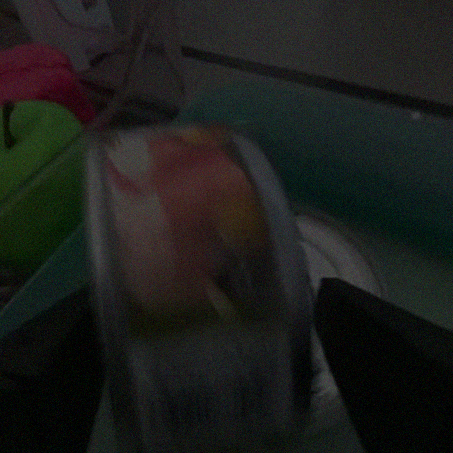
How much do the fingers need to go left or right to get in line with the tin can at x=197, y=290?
Left 0.6 centimeters
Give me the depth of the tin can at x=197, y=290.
7.8 centimeters
